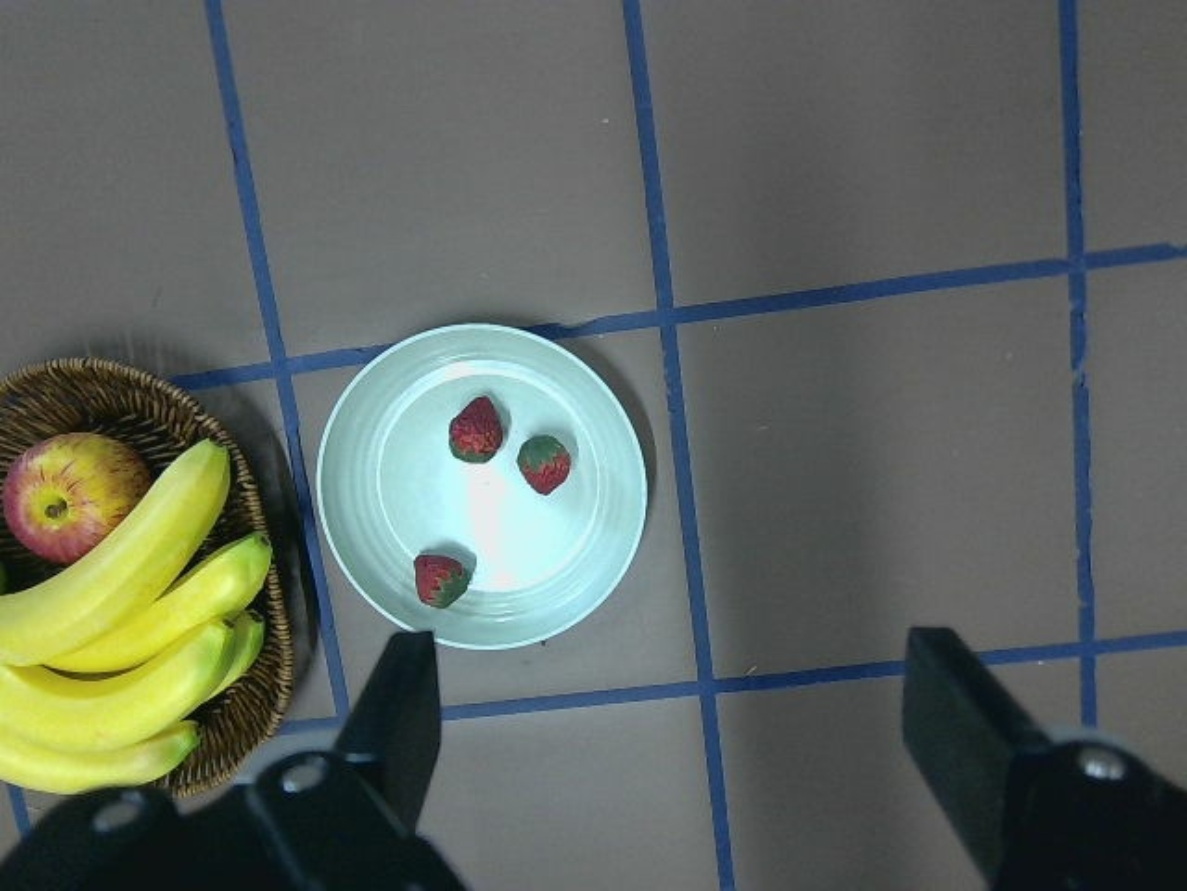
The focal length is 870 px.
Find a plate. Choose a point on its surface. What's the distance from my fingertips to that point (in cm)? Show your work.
Where the fingertips would meet: pixel (670, 653), depth: about 15.9 cm
Plate: pixel (397, 500), depth: about 54.0 cm
Forward = object depth - fingertip depth = 54.0 - 15.9 = 38.1 cm
Right of the fingertips: about -14.3 cm
Down from the fingertips: about -0.3 cm
Straight-line distance = sqrt(forward^2 + right^2 + down^2) = sqrt(38.1^2 + (-14.3)^2 + (-0.3)^2) = 40.7 cm
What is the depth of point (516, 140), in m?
0.51
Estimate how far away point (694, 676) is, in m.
0.56
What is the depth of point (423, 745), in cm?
13.6
